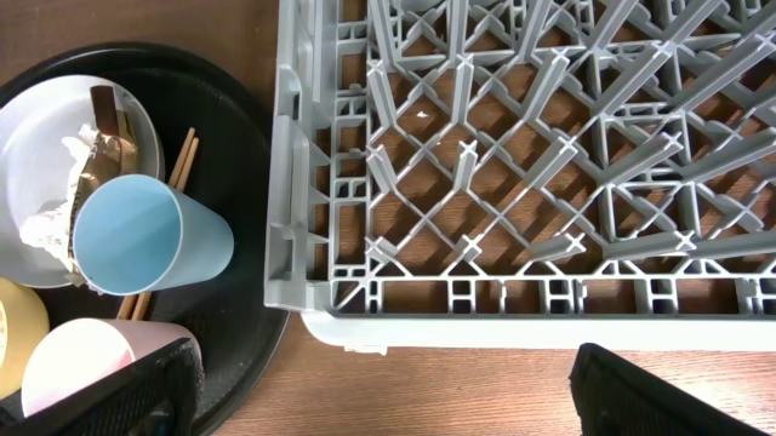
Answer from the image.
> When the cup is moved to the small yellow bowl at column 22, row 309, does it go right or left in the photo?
left
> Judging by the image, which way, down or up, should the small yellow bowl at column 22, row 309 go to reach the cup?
up
